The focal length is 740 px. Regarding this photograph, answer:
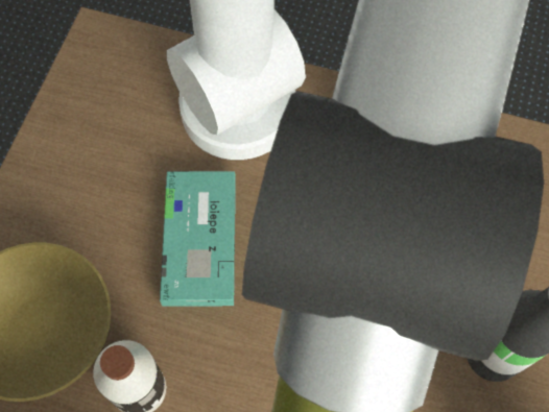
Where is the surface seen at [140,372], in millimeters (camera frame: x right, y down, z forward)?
(-126, 157, 692)

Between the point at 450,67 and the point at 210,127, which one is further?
the point at 210,127

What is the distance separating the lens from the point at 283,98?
2.970 feet

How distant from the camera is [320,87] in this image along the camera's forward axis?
954 mm

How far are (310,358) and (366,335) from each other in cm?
2.7

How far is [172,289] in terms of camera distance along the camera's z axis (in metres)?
0.816

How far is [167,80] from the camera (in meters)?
0.955

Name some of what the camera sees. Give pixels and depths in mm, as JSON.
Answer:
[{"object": "bottle", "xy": [535, 326], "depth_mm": 654}, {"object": "bowl", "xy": [28, 321], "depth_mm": 818}, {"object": "box", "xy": [198, 239], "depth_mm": 841}]

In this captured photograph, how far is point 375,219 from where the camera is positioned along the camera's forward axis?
25.9 centimetres

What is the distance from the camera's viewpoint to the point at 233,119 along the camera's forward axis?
82.6 cm

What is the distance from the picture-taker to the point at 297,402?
307 millimetres

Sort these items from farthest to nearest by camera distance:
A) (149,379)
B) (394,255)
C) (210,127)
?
(210,127)
(149,379)
(394,255)

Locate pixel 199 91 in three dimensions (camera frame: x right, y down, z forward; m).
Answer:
(-0.081, -0.125, 0.804)

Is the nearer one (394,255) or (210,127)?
(394,255)

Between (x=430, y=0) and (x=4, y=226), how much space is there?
708 mm

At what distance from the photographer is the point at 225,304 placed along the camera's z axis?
825 millimetres

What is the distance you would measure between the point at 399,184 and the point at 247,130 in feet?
2.083

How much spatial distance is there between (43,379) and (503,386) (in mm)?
494
